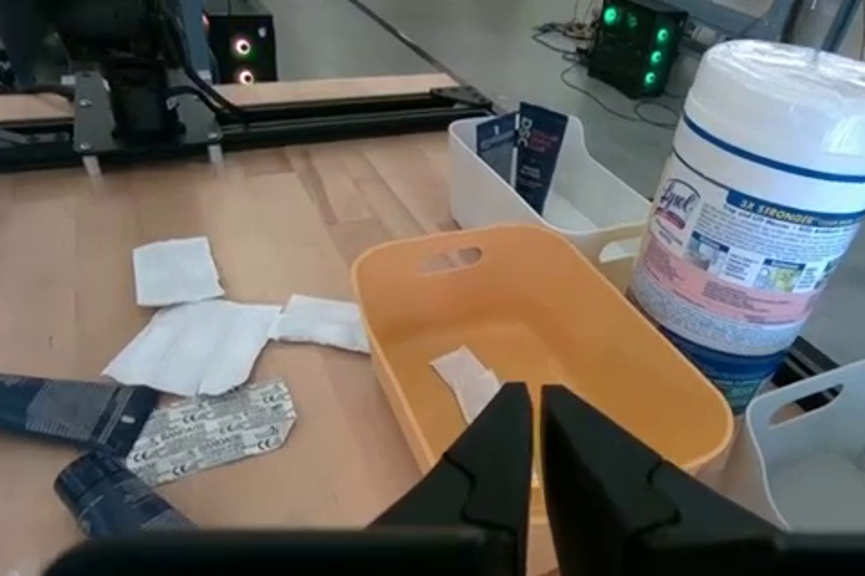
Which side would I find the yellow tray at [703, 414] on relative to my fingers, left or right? Right.
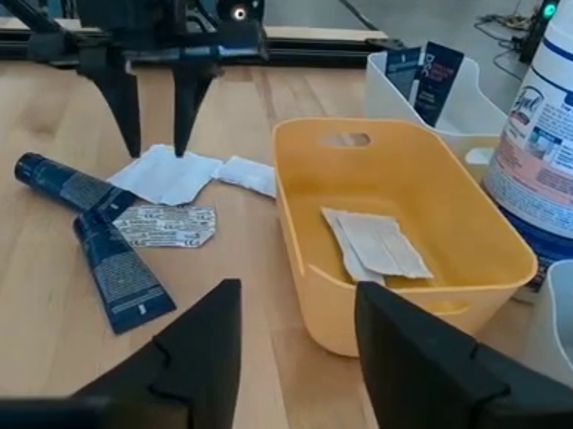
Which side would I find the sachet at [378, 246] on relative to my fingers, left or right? Right.
